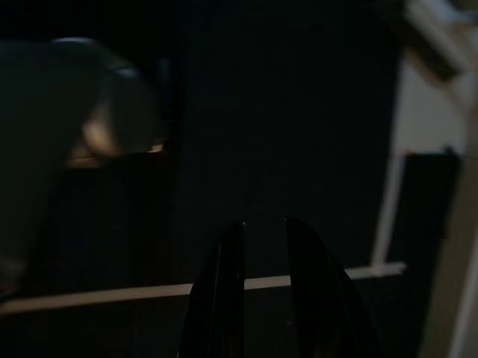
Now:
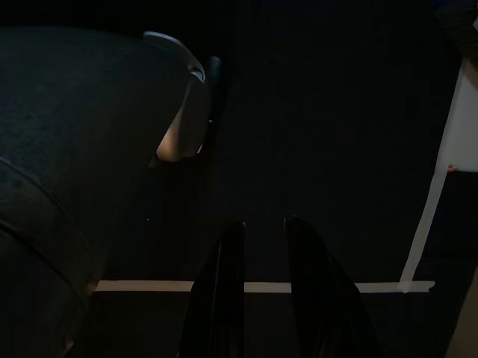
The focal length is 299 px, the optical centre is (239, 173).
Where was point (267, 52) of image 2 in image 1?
[216, 54]
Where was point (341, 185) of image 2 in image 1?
[303, 176]
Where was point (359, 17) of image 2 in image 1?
[301, 15]
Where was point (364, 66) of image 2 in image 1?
[311, 60]
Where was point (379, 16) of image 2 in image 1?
[320, 12]
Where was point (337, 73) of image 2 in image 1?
[287, 69]
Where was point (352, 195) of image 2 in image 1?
[315, 185]
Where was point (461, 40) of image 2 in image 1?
[398, 31]
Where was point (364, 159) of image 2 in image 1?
[323, 150]
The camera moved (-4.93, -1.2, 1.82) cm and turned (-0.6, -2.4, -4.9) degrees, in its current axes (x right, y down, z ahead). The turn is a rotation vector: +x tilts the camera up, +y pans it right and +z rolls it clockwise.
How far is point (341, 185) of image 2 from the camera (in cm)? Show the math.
In image 1: (303, 176)
Lens distortion: small
Corrected for the turn = (303, 176) rotated by (0.6, 2.4, 4.9) degrees = (316, 179)
Disparity in x = 316 - 341 = -25 px
Pixels from centre = 316 - 239 = 77 px
Depth = (focal length * move right - pixels from centre * move ahead) / disparity = (299 * (-4.93) - 77 * 1.82) / (-25) = (-1474.07 - 140.14) / (-25) = -1614.21 / (-25) = 64.6 cm
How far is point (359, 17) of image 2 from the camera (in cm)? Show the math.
In image 1: (301, 15)
Lens distortion: small
Corrected for the turn = (301, 15) rotated by (0.6, 2.4, 4.9) degrees = (328, 16)
Disparity in x = 328 - 359 = -31 px
Pixels from centre = 328 - 239 = 89 px
Depth = (focal length * move right - pixels from centre * move ahead) / disparity = (299 * (-4.93) - 89 * 1.82) / (-31) = (-1474.07 - 161.98) / (-31) = -1636.05 / (-31) = 52.8 cm
